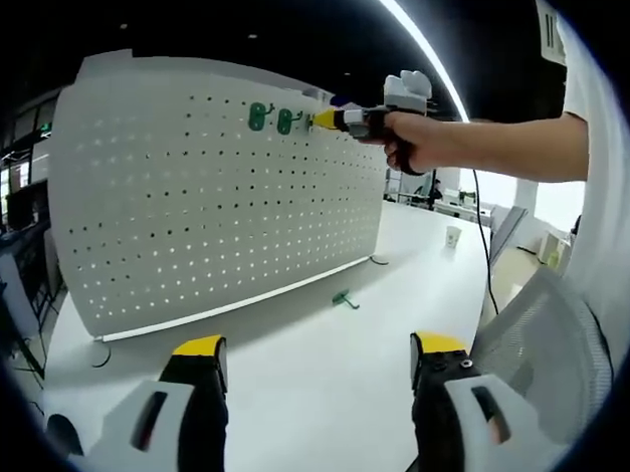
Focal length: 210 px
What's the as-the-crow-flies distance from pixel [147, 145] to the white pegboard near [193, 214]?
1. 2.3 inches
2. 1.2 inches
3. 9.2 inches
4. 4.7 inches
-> 4
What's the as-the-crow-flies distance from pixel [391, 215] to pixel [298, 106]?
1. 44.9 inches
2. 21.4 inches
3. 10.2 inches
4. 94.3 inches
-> 1
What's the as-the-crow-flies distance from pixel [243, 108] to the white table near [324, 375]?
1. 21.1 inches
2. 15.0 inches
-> 2
